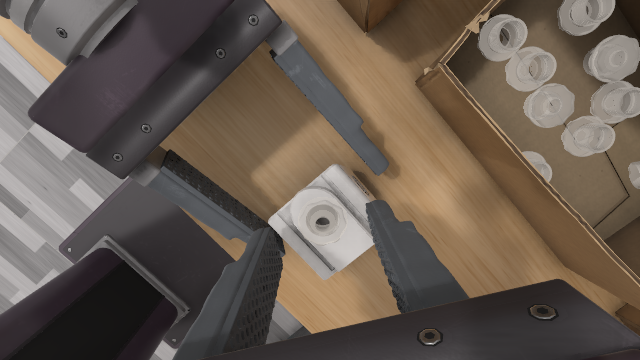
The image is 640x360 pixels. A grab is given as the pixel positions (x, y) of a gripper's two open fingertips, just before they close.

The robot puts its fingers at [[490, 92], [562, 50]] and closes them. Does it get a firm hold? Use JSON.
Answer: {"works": true}

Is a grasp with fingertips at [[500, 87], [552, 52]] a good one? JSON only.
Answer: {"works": true}

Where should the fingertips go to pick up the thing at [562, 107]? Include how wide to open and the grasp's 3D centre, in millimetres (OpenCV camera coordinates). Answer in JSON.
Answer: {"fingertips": [[494, 91], [557, 45]], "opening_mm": 50, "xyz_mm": [144, -78, 236]}

